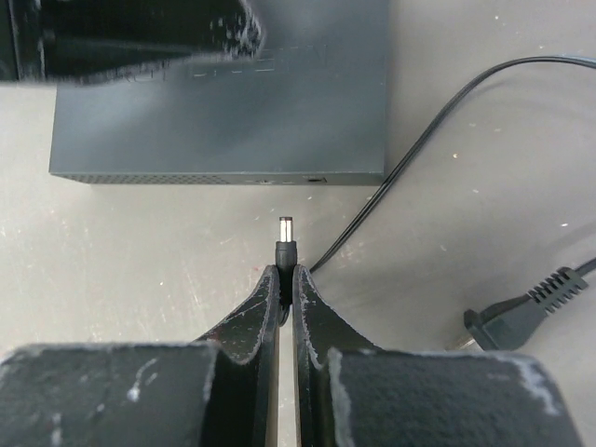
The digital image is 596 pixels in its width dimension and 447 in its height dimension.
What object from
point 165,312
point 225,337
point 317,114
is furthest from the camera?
point 165,312

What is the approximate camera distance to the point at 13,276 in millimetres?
204

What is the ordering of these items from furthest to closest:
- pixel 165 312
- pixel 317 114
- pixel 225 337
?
pixel 165 312, pixel 317 114, pixel 225 337

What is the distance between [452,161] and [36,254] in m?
0.221

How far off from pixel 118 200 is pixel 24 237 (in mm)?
64

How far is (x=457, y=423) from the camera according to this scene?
30 millimetres

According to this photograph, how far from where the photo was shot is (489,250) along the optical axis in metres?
0.152

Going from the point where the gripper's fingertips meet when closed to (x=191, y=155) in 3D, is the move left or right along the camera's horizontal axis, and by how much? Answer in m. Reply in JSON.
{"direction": "left", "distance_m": 0.042}

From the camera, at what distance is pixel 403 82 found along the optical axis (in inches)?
6.46

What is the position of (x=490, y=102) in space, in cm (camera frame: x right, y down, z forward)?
(8.3, -5.3, 15.6)

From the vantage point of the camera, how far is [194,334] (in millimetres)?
178

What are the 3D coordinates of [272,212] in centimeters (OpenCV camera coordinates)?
(-1.2, -0.7, 17.3)

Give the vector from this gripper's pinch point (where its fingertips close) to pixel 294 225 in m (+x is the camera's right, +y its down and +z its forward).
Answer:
(0.002, -0.020, 0.022)

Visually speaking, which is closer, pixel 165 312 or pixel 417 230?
pixel 417 230

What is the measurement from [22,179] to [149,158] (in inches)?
4.04

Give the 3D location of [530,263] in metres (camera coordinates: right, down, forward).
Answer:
(0.096, 0.015, 0.149)

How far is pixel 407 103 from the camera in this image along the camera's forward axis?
16.3cm

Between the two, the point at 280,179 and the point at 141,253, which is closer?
the point at 280,179

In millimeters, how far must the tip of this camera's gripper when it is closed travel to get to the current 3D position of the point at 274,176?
42

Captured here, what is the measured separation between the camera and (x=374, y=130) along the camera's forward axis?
0.141 meters

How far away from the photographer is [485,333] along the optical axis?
0.427 ft

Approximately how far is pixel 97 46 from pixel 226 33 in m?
0.042

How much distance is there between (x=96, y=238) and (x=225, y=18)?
0.135 m

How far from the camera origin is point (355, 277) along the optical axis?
0.163m

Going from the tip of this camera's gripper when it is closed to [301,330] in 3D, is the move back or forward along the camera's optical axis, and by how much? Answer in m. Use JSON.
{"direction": "back", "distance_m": 0.062}

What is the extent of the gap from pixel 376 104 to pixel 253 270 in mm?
91
